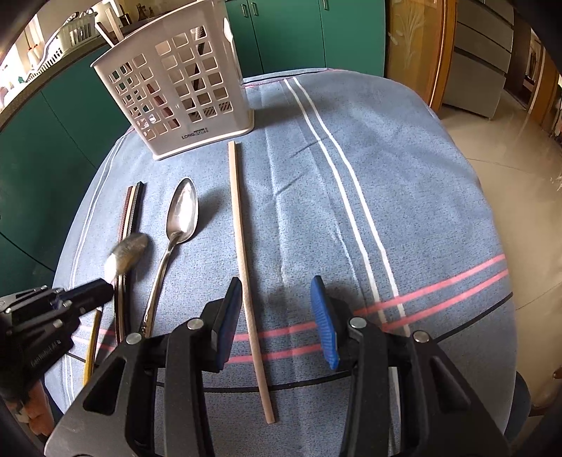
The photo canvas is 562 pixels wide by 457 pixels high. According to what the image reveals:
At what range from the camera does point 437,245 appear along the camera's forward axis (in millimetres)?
129

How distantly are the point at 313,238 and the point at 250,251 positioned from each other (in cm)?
4.5

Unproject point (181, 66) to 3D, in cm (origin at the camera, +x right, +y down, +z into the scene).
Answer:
(-9.0, -15.0, 14.3)

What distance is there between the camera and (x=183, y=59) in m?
0.14

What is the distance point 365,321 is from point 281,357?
64 millimetres

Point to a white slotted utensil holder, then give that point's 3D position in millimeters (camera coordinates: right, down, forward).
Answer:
(175, 102), at (-106, -129, 176)

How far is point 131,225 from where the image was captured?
18.2 cm

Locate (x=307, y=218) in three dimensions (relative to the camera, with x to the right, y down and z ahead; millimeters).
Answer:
(22, -7, 160)

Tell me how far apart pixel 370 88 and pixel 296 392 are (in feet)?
1.12

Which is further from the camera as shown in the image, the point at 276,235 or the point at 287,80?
the point at 287,80

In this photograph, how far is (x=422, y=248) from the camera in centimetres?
13.1

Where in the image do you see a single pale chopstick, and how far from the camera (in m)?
(242, 246), 0.155 m

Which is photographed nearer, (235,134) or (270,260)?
(270,260)

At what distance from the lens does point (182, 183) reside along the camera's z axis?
17.0cm

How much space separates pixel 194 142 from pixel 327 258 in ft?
0.65

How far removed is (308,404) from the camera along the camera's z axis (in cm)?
9.5

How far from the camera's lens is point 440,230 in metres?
0.14

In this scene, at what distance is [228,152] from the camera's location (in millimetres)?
214

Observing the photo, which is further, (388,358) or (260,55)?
(260,55)

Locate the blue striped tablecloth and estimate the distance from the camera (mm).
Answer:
(351, 210), 157 mm
